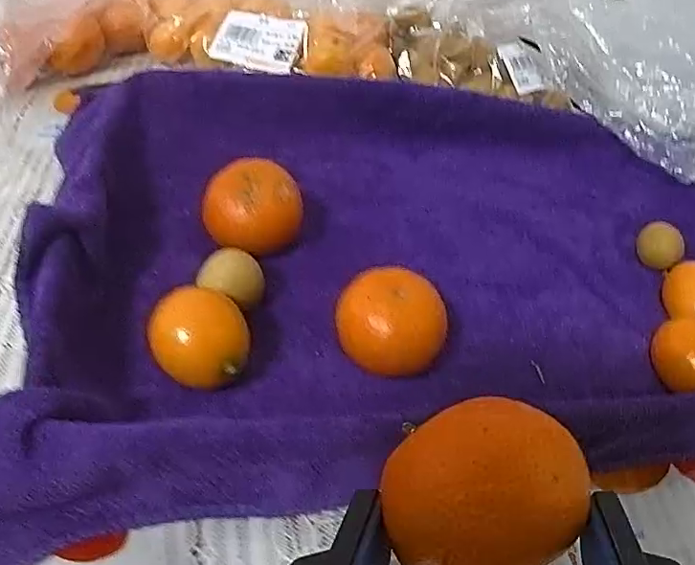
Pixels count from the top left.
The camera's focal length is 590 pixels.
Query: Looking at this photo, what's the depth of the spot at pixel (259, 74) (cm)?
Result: 29.6
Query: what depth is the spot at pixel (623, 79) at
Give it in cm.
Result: 32.8
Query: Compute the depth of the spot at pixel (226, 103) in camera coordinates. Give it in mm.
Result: 292
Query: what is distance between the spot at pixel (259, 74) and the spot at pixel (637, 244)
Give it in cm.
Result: 22.0
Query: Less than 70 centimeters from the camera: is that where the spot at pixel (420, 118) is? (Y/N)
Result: Y
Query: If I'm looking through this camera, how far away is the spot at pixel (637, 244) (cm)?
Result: 28.7
